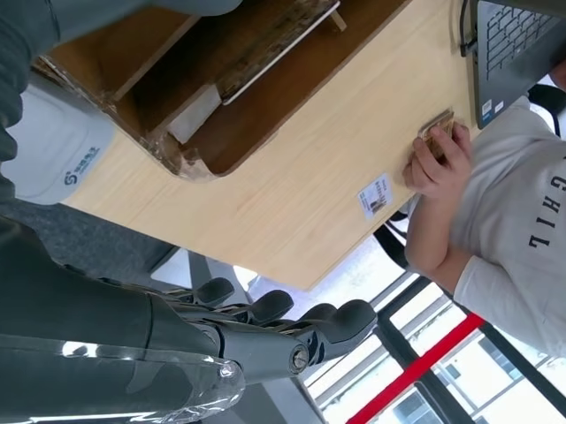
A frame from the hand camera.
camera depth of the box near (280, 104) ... 7.6 inches
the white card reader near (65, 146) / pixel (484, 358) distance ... 159.5 inches
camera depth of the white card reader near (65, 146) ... 9.9 inches
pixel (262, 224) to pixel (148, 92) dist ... 11.8 inches
